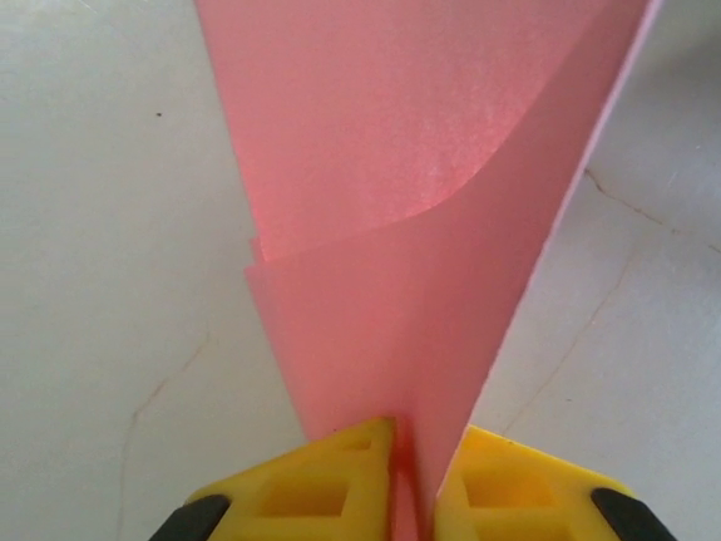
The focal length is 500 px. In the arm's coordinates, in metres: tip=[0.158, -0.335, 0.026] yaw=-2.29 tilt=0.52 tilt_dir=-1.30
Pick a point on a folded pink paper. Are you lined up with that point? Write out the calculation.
Folded pink paper: at (414, 146)
Going straight down, the gripper lands at: (410, 441)
Gap right in the picture ~ 0.004 m
Gap up in the picture ~ 0.056 m
Picture right, in the arm's axes = (cos(yaw), sin(yaw)) = (cos(-2.29), sin(-2.29)) = (-0.659, -0.752)
Picture up, in the arm's axes = (-sin(yaw), cos(yaw)) = (0.752, -0.659)
Move = gap right * picture right + gap up * picture up = 0.004 * (-0.659, -0.752) + 0.056 * (0.752, -0.659) = (0.039, -0.040) m
Target = tip + move = (0.158, -0.335) + (0.039, -0.040) = (0.197, -0.375) m
Distance to move = sqrt(0.039**2 + (-0.040)**2) = 0.056 m
Lined up (within 0.02 m)? 0.056 >= 0.02, so no
